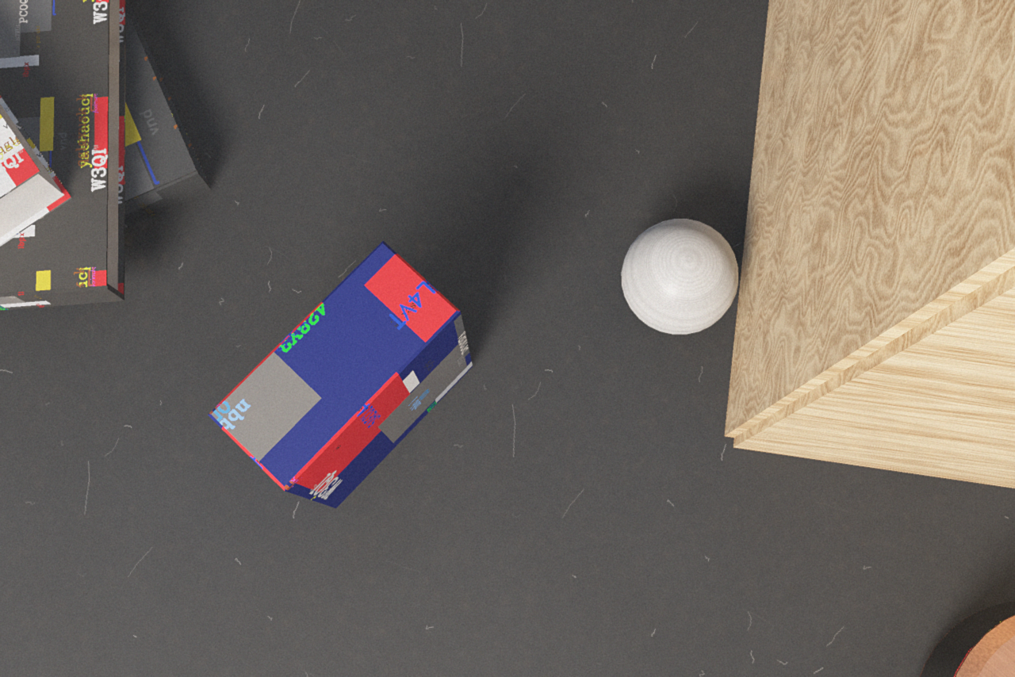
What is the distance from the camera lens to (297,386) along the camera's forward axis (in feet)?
0.940

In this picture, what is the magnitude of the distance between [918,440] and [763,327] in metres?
0.057

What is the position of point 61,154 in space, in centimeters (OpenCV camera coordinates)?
(-15.3, -6.3, 35.4)

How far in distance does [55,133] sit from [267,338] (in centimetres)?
10.0

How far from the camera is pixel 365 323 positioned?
11.42 inches

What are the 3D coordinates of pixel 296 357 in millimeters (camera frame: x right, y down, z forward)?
(-59, 5, 288)

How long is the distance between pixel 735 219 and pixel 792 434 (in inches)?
3.82

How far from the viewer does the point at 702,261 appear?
33.9cm

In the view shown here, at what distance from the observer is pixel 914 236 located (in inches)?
7.72

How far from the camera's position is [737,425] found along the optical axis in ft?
1.128

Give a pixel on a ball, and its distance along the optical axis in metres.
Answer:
(679, 276), 0.338 metres

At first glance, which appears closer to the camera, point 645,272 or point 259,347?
point 645,272

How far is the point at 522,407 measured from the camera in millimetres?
368

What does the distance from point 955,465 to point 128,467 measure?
27.9 centimetres

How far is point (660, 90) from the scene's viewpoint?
394 millimetres

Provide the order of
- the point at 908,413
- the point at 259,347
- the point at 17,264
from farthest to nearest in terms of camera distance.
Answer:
the point at 259,347 > the point at 17,264 > the point at 908,413

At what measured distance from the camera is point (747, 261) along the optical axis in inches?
14.54

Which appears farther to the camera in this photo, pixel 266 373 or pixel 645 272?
pixel 645 272
